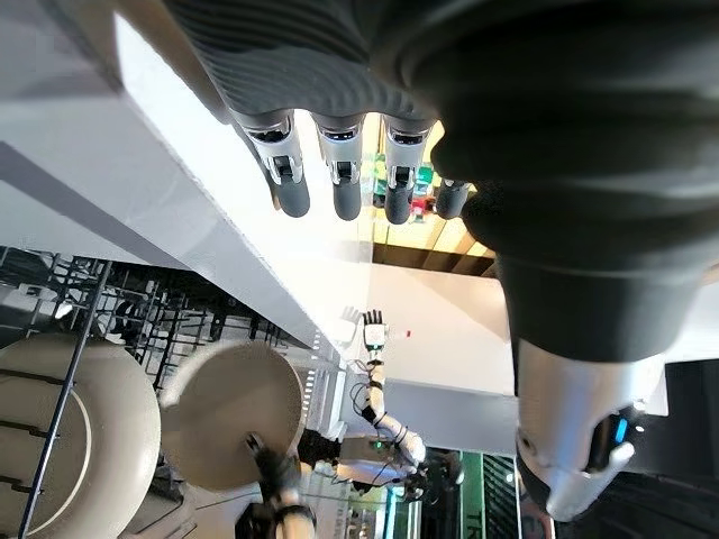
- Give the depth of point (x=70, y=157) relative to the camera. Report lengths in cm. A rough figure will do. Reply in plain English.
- In this image, the depth of point (x=70, y=157) is roughly 10 cm.
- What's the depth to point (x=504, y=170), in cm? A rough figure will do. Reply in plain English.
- Measured from the camera, point (x=504, y=170) is 7 cm away.
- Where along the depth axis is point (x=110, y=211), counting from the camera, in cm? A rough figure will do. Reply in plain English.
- The estimated depth of point (x=110, y=211) from the camera is 13 cm.
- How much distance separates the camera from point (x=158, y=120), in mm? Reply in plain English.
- Point (x=158, y=120) appears at a camera distance of 92 mm.
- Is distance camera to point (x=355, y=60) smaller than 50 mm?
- no
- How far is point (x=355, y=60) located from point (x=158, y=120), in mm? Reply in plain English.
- From point (x=355, y=60) to point (x=158, y=120) it is 54 mm.
